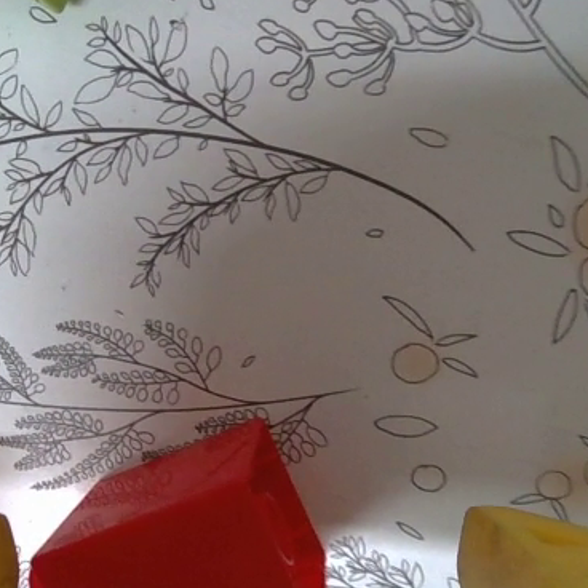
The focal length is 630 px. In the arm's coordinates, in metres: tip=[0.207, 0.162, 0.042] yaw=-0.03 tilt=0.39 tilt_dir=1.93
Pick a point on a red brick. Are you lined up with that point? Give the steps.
Red brick: at (178, 566)
Spot straight below the gripper: (237, 539)
Offset right in the picture ≈ -0.009 m
Offset up in the picture ≈ -0.004 m
Picture right, in the arm's axes = (cos(yaw), sin(yaw)) = (cos(-0.03), sin(-0.03)) = (1.000, -0.030)
Picture up, in the arm's axes = (-sin(yaw), cos(yaw)) = (0.030, 1.000)
Move = offset right × picture right + offset up × picture up = -0.009 × (1.000, -0.030) + (-0.004) × (0.030, 1.000) = (-0.009, -0.004) m
Target = tip + move = (0.207, 0.162) + (-0.009, -0.004) = (0.198, 0.158) m
Length of the move = √((-0.009)² + (-0.004)²) = 0.010 m
Lined up (within 0.02 m)? 0.010 < 0.02, so yes
